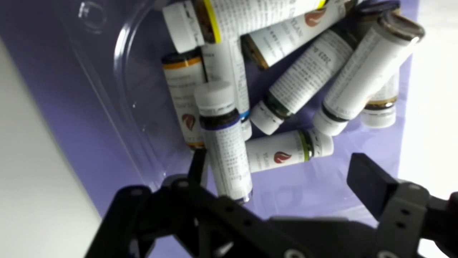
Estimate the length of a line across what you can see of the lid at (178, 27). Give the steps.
Physical span ≈ 1.5 cm
Edges: (168, 31), (197, 21)
Span in pixels = √((197 - 168)² + (31 - 21)²) = 31 px
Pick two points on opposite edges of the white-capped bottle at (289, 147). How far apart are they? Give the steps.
Physical span ≈ 2.3 cm
Edges: (286, 132), (293, 164)
Span in pixels = √((293 - 286)² + (164 - 132)²) = 33 px
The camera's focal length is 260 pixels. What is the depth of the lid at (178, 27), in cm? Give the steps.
Distance = focal length × physical span / span in pixels = 260 × 1.5 / 31 = 12.6 cm
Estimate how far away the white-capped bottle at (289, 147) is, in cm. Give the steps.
Distance = focal length × physical span / span in pixels = 260 × 2.3 / 33 = 18.1 cm
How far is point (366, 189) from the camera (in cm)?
14.0
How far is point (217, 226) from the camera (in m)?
0.086
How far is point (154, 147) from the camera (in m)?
0.200
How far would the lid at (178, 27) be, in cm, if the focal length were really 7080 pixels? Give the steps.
Distance = focal length × physical span / span in pixels = 7080 × 1.5 / 31 = 342.6 cm
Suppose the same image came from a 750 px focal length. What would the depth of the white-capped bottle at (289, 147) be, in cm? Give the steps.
Distance = focal length × physical span / span in pixels = 750 × 2.3 / 33 = 52.3 cm
